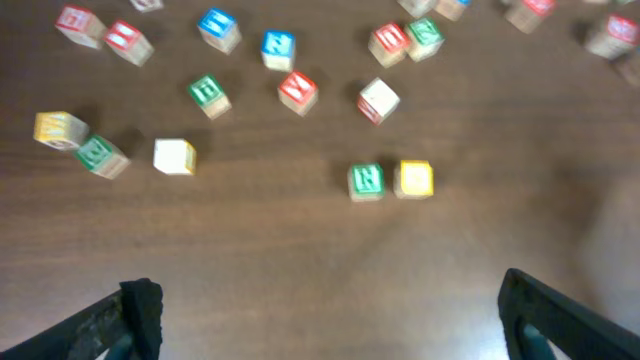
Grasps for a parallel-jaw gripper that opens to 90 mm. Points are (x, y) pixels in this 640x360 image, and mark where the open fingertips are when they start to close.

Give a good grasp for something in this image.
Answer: [[257, 52], [302, 59]]

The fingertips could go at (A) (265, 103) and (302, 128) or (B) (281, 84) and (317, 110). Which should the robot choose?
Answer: B

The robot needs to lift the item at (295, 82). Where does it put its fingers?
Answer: [[280, 118], [317, 78]]

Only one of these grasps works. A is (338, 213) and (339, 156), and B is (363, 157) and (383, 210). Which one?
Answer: B

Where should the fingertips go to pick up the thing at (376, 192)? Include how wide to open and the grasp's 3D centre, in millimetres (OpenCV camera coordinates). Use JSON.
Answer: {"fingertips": [[339, 185], [387, 184]], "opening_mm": 53, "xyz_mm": [47, 5, 357]}

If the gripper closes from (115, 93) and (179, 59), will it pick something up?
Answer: No

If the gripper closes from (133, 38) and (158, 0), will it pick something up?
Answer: No

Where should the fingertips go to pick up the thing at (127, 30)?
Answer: [[106, 60], [160, 38]]

